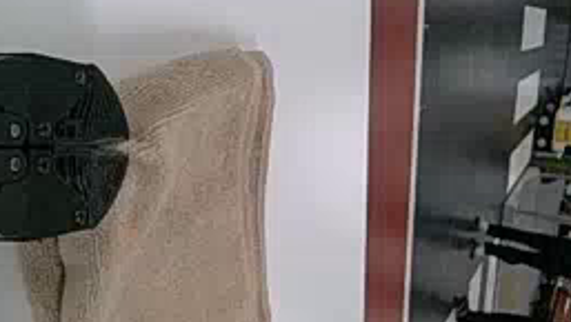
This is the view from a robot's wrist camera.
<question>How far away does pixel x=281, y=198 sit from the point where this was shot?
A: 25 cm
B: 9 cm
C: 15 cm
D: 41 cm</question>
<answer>D</answer>
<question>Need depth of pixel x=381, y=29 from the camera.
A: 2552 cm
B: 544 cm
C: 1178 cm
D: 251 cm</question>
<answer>D</answer>
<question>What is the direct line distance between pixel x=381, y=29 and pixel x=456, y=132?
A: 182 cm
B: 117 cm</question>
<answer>A</answer>
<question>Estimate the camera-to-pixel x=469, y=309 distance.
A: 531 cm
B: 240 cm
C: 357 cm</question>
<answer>A</answer>
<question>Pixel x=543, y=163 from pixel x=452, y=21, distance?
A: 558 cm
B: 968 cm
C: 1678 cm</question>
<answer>A</answer>
